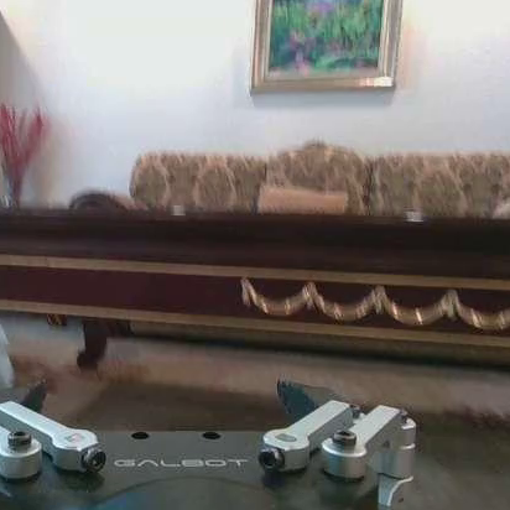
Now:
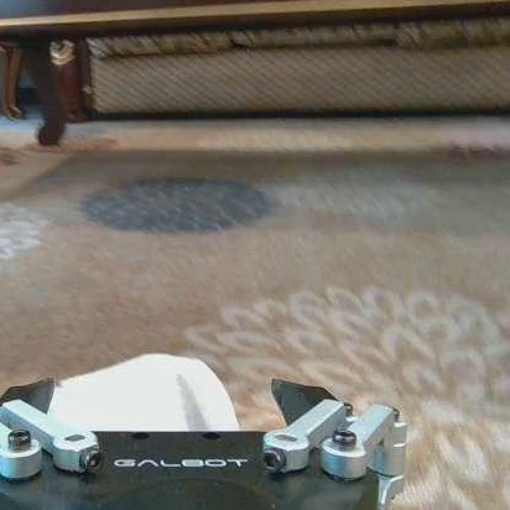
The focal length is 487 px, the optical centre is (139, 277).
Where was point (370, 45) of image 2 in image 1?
hidden
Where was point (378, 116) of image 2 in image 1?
[392, 360]
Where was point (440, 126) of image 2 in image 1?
[452, 379]
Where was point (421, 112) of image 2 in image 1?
[433, 360]
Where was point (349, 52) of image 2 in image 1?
hidden
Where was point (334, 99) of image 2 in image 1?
[350, 342]
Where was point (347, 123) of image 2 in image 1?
[363, 365]
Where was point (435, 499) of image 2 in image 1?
out of view
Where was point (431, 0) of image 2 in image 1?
[422, 336]
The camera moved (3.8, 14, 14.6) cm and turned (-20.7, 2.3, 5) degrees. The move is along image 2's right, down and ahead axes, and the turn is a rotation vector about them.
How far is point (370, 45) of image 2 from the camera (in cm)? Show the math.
Match in image 1: hidden, so can't triangulate
Estimated depth: about 166.7 cm
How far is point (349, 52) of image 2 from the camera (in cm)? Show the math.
Match in image 1: hidden, so can't triangulate
Estimated depth: about 169.1 cm
